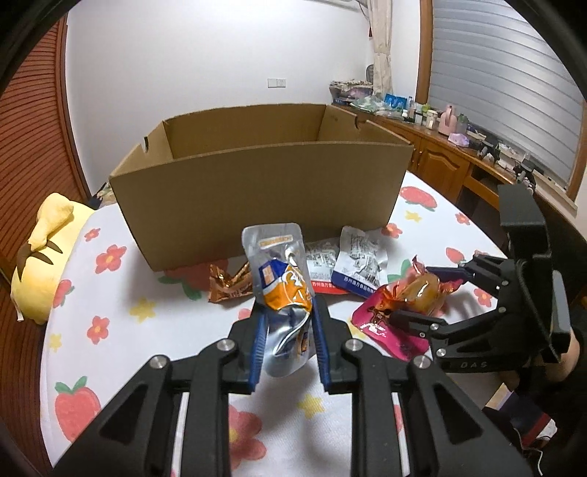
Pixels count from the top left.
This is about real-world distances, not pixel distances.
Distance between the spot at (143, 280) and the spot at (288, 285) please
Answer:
The distance separating the spot at (143, 280) and the spot at (288, 285) is roughly 7.8 inches.
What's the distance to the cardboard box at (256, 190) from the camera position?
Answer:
From where the picture was taken, the cardboard box at (256, 190) is about 7.6 inches away.
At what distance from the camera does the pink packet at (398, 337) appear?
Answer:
From the look of it, the pink packet at (398, 337) is 6.9 inches from the camera.
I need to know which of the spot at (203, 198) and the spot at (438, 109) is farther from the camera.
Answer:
Of the pair the spot at (203, 198) and the spot at (438, 109), the one farther out is the spot at (438, 109).
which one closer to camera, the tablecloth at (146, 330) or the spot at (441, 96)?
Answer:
Between the tablecloth at (146, 330) and the spot at (441, 96), the lens is nearest to the tablecloth at (146, 330).
